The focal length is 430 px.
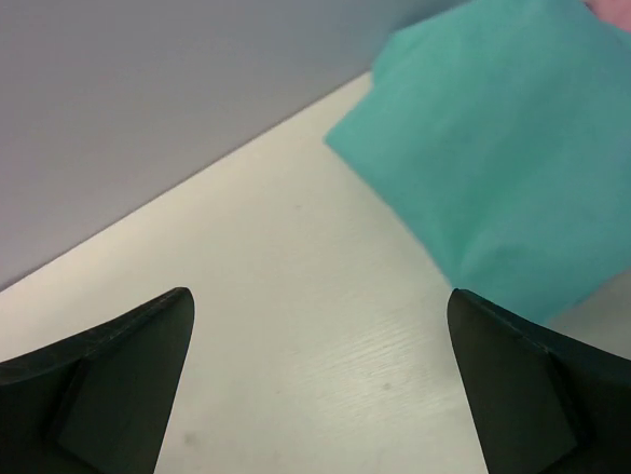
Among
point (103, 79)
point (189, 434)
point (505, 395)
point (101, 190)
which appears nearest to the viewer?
point (505, 395)

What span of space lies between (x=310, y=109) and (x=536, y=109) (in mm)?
210

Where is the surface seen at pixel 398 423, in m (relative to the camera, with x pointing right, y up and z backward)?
(0.063, -0.143, -0.322)

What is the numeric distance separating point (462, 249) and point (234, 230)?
22.8 cm

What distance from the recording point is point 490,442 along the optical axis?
4.34 inches

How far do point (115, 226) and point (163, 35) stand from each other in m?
0.283

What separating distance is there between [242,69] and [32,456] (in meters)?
0.332

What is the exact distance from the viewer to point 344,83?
404 mm

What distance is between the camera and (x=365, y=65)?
1.275 ft

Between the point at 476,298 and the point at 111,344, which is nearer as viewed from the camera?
the point at 111,344

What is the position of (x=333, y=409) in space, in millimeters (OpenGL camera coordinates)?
(15, -141, -346)

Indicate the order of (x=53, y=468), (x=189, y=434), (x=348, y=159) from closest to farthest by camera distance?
1. (x=53, y=468)
2. (x=348, y=159)
3. (x=189, y=434)

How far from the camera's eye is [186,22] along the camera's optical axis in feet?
0.963

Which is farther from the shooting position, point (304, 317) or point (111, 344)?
point (304, 317)

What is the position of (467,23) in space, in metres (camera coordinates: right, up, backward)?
(0.114, 0.160, -0.314)

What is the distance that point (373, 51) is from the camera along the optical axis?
0.376 metres

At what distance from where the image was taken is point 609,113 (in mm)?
263

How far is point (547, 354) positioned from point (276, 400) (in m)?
0.320

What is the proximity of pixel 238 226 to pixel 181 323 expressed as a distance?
0.293 metres

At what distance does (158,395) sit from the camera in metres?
0.119

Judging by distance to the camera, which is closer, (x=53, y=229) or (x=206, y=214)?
(x=206, y=214)

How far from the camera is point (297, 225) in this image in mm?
398

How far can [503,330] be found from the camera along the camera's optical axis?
10.1 centimetres
